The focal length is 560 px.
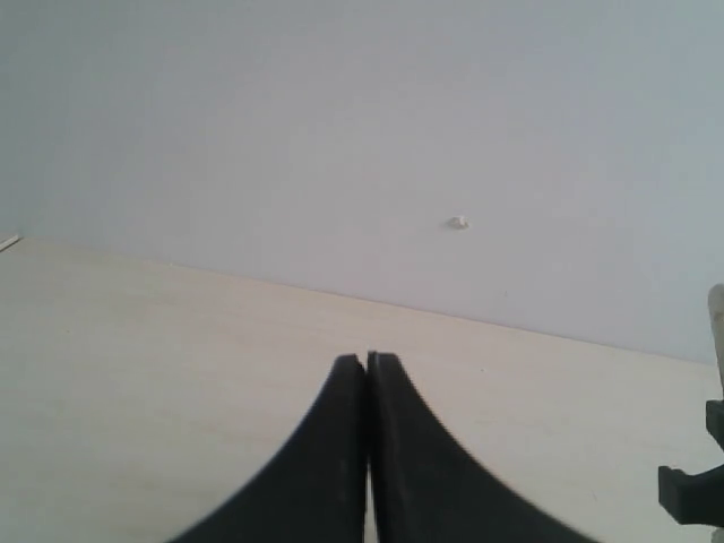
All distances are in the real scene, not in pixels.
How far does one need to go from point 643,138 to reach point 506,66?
17.0 cm

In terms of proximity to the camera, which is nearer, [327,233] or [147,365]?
[147,365]

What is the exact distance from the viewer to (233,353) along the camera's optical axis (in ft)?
1.772

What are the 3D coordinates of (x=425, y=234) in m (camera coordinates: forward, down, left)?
(0.659, -0.014, -0.078)

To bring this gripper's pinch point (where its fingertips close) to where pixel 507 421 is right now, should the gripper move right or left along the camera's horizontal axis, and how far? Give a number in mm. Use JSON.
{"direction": "right", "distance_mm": 136}

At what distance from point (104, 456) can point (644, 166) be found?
1.919 ft

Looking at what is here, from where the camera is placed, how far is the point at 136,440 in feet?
1.355

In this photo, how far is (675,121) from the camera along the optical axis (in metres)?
0.591

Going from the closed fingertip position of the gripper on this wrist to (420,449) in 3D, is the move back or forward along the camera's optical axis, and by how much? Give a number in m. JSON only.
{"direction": "back", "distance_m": 0.041}

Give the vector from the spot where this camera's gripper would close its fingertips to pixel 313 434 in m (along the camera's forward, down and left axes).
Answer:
(-0.036, -0.004, 0.009)

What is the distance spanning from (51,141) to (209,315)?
0.872 ft

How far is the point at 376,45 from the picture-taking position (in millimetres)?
569

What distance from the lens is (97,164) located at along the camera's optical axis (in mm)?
638

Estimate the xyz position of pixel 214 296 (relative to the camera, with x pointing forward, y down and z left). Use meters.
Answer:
(0.640, 0.058, 0.167)

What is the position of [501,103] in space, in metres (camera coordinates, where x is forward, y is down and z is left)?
(0.590, -0.151, -0.150)

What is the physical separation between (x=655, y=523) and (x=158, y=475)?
376 mm

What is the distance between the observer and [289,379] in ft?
1.701

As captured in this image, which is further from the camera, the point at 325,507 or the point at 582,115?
the point at 582,115

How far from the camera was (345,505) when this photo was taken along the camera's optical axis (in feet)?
0.217

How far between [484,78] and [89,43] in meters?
0.409

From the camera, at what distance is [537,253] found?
0.664 m

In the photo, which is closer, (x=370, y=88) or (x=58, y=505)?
(x=58, y=505)

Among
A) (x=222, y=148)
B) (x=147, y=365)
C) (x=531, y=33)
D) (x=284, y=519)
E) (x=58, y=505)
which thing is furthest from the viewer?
(x=222, y=148)

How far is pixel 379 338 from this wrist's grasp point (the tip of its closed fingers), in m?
0.508

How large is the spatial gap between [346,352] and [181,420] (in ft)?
0.628

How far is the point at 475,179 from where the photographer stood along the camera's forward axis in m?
0.627

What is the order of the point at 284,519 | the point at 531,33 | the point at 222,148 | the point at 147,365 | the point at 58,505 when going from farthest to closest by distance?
1. the point at 222,148
2. the point at 531,33
3. the point at 147,365
4. the point at 58,505
5. the point at 284,519
